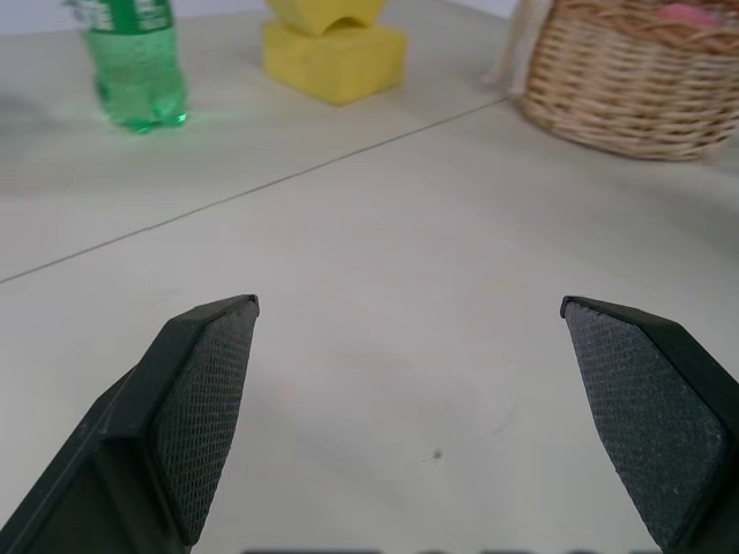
I want to know how far the spot at (x=680, y=464) is from the camera.
The spot at (x=680, y=464) appears at a camera distance of 6.5 centimetres.
I want to know how far the spot at (x=17, y=267) is from the camera.
The spot at (x=17, y=267) appears at a camera distance of 22.7 centimetres.
I want to know how far the spot at (x=133, y=125) is from the camera.
The spot at (x=133, y=125) appears at a camera distance of 33.9 centimetres.
I want to know how far the spot at (x=662, y=507) is from the camera.
The spot at (x=662, y=507) appears at a camera distance of 6.9 centimetres.
